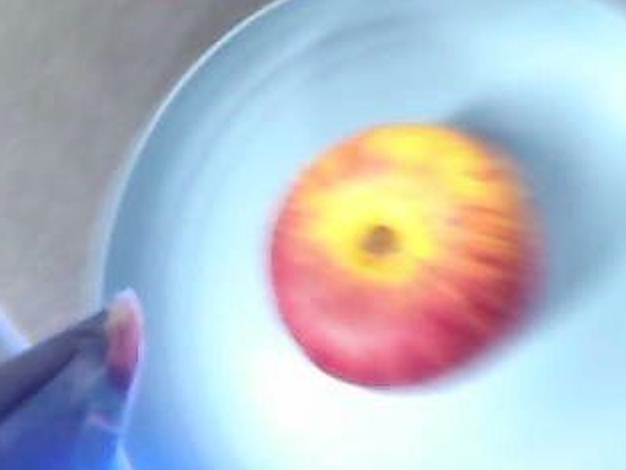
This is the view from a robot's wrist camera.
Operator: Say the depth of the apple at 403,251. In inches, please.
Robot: ~8.2 inches
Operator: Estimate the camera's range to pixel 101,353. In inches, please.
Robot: ~3.9 inches
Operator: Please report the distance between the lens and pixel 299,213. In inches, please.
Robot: ~8.7 inches
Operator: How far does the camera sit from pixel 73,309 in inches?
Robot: ~12.1 inches
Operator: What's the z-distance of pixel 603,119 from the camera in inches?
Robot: ~10.2 inches
